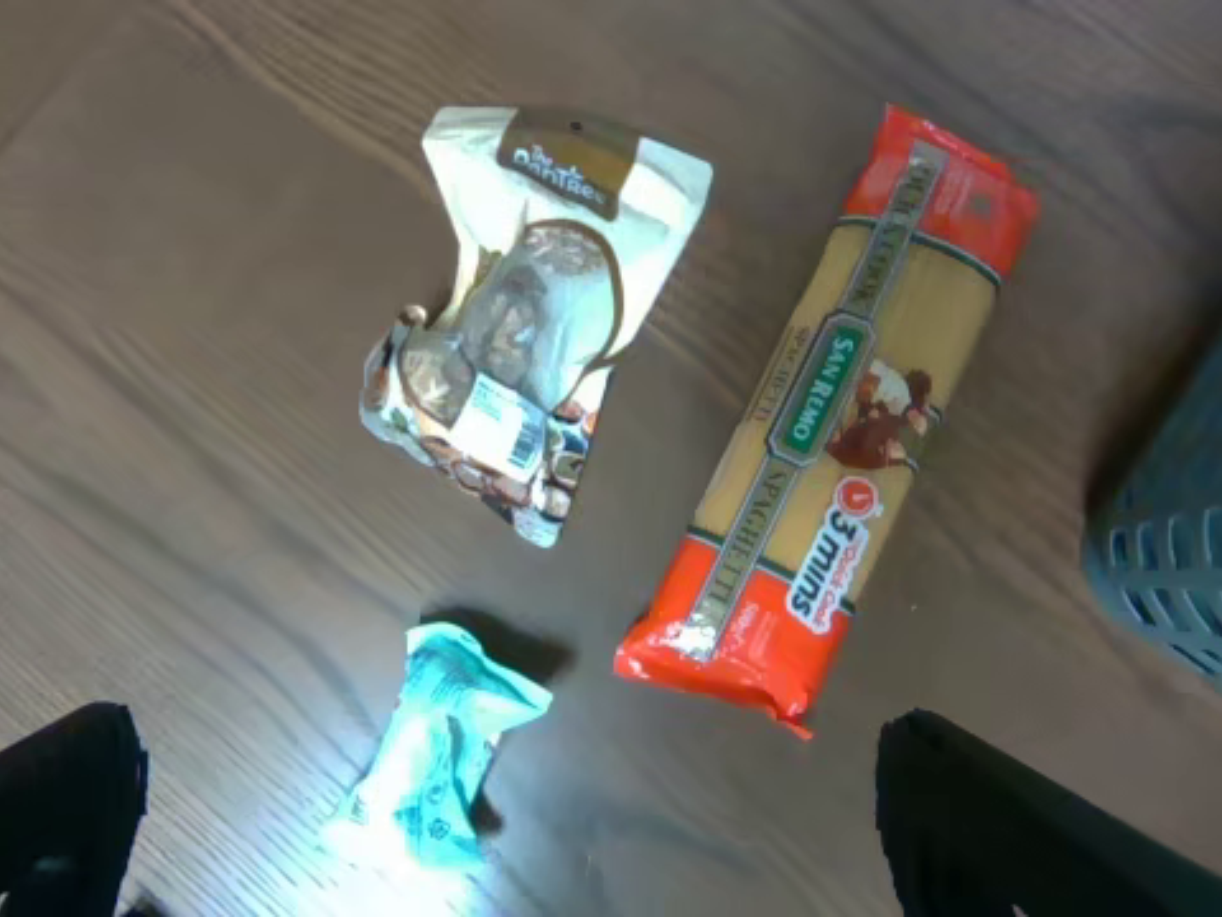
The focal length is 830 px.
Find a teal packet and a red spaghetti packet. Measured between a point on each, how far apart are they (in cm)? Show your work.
Teal packet: at (403, 824), depth ≈ 37.5 cm
Red spaghetti packet: at (737, 638), depth ≈ 38.5 cm
Difference in the image plane ≈ 17.5 cm
Depth difference = 38.5 - 37.5 = 1.0 cm
Straight-line distance = √(difference in the image plane² + depth difference²) = √(17.5² + 1.0²) = 17.5 cm
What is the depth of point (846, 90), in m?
0.460
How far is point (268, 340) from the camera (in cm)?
46.2
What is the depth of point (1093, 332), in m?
0.427
